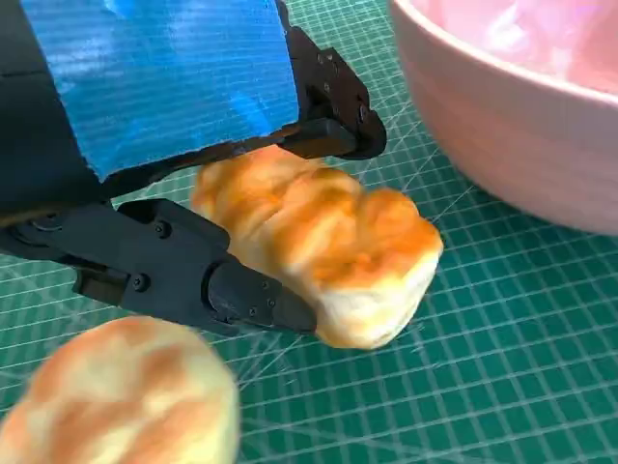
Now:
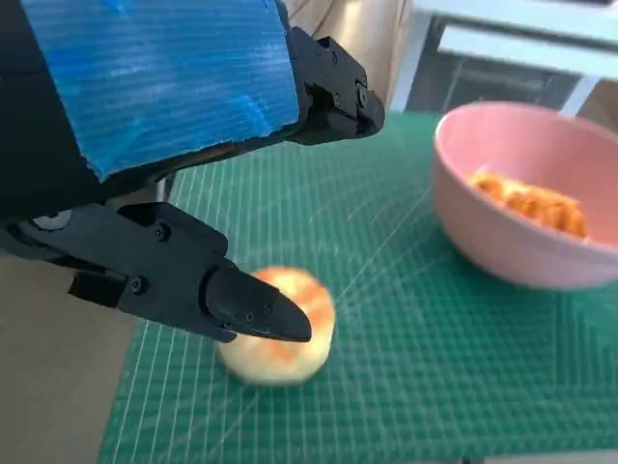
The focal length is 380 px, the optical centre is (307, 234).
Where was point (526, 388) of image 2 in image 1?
out of view
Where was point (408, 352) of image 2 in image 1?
[408, 403]
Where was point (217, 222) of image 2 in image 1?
hidden
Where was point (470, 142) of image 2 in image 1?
out of view
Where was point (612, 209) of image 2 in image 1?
out of view
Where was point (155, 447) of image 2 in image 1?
out of view
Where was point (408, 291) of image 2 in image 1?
hidden
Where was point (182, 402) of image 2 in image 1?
out of view
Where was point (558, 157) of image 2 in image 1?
out of view
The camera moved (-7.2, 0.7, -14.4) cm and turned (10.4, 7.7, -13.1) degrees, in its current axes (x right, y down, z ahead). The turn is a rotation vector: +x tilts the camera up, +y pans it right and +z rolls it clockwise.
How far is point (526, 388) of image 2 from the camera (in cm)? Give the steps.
Same point in image 1: out of view, so can't triangulate
Depth by eye ≈ 26.2 cm
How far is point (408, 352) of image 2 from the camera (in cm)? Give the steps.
Same point in image 1: (408, 403)
Lens distortion: small
Corrected for the turn = (408, 403) rotated by (-10.4, -7.7, 13.1) degrees = (311, 504)
Parallax in y = 504 - 352 = 152 px
Pixels from centre = 504 - 234 = 270 px
Depth = (focal length · move down - pixels from centre · move ahead) / parallax = (380 · 0.7 - 270 · (-14.4)) / 152 = (266 - (-3888)) / 152 = 4154 / 152 = 27.3 cm
